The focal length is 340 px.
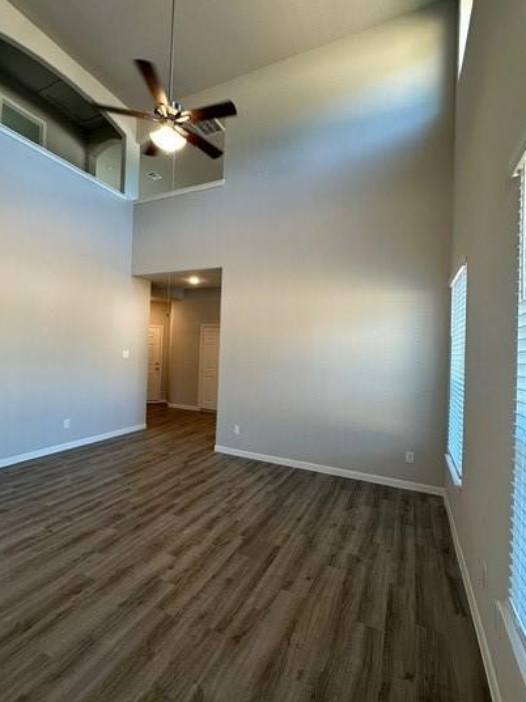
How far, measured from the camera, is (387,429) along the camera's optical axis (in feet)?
13.2

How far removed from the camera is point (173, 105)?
295 cm

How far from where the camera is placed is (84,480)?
3.69 metres

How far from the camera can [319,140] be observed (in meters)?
4.47

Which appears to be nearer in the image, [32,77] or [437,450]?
[437,450]

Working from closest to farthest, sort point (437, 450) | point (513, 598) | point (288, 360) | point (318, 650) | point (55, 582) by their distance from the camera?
1. point (513, 598)
2. point (318, 650)
3. point (55, 582)
4. point (437, 450)
5. point (288, 360)

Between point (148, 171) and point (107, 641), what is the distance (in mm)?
7314

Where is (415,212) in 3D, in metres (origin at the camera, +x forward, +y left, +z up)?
(3.94, -1.74, 1.60)

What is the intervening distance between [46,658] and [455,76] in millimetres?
5948

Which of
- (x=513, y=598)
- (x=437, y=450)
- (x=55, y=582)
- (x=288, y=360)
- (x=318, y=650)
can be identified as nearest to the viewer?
(x=513, y=598)

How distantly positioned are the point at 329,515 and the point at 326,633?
1.39 metres

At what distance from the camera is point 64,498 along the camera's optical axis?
3.22 meters

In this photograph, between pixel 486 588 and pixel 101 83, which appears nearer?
pixel 486 588

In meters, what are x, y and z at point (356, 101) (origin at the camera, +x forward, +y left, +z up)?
(4.28, -1.17, 3.16)

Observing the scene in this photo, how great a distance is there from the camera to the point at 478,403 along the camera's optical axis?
2110mm

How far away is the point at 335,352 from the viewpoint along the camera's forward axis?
14.1ft

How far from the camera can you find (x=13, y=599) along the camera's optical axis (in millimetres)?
1909

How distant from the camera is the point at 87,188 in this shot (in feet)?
16.1

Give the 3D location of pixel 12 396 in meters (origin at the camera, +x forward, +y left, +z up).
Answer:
(4.06, 3.15, -0.57)

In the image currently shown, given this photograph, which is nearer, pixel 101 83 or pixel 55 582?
pixel 55 582

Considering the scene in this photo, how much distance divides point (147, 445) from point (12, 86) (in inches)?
227

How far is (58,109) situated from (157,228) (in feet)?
8.50

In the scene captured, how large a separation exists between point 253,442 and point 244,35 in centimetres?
545
